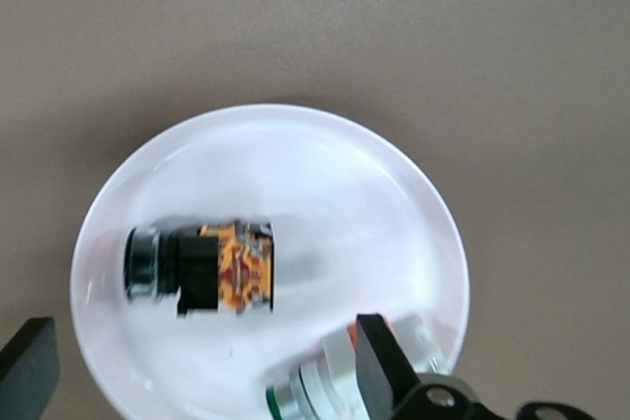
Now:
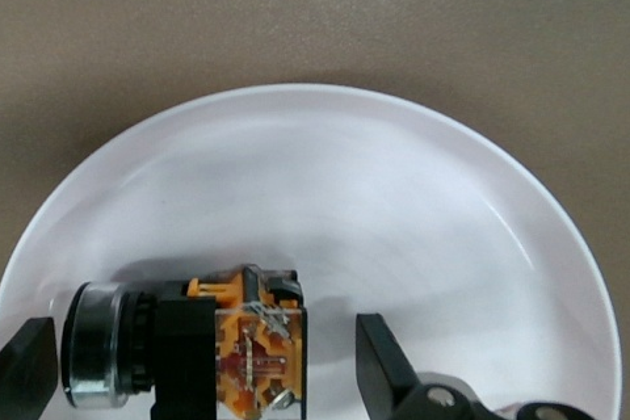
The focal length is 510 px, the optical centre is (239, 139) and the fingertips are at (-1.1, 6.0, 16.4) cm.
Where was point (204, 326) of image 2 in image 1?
[211, 252]
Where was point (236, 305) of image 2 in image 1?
[231, 239]
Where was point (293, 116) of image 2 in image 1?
[269, 123]
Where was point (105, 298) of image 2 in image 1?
[149, 237]
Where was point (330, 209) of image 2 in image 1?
[292, 182]
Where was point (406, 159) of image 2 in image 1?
[341, 152]
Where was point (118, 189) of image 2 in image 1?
[154, 170]
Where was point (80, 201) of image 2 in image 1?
[131, 177]
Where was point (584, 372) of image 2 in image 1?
[452, 292]
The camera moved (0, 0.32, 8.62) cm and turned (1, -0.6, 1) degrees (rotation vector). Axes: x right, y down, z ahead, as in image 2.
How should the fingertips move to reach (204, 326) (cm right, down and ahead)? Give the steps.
Match in image 1: (211, 252)
Lens distortion: small
Without the rotation = (211, 252) rotated by (-1, 0.6, -1) degrees = (218, 262)
Shift in y = 262 - 326 = -64 px
Pixels from centre = 262 - 139 = 123 px
Depth = (focal length * move down - pixels from centre * move ahead) / shift = (510 * 0.32 - 123 * 8.62) / (-64) = (163.2 - 1060.26) / (-64) = -897.06 / (-64) = 14.0 cm
Right of the camera = (x - centre x) * depth / focal length = (204 - 239) * 14.0 / 510 = -1.0 cm
Down from the camera = (y - centre y) * depth / focal length = (326 - 139) * 14.0 / 510 = 5.1 cm
From the fingertips = (right, down, depth) - fingertips = (-1.0, 5.1, 14.0) - (-1.1, 6.0, 16.4) = (0.1, -0.9, -2.4) cm
Between the fingers? maybe
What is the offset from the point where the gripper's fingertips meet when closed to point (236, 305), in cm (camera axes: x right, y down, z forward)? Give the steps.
Match in image 1: (231, 239)
Lens distortion: small
Without the rotation = (231, 239) rotated by (-1, 0.6, -1) degrees = (238, 248)
Shift in y = 248 - 305 = -57 px
Pixels from centre = 248 - 139 = 109 px
Depth = (focal length * move down - pixels from centre * move ahead) / shift = (510 * 0.32 - 109 * 8.62) / (-57) = (163.2 - 939.58) / (-57) = -776.38 / (-57) = 13.6 cm
Right of the camera = (x - centre x) * depth / focal length = (236 - 239) * 13.6 / 510 = -0.1 cm
Down from the camera = (y - centre y) * depth / focal length = (305 - 139) * 13.6 / 510 = 4.4 cm
From the fingertips = (right, down, depth) - fingertips = (-0.1, 4.4, 13.6) - (-1.1, 6.0, 16.4) = (1.0, -1.6, -2.8) cm
Between the fingers? no
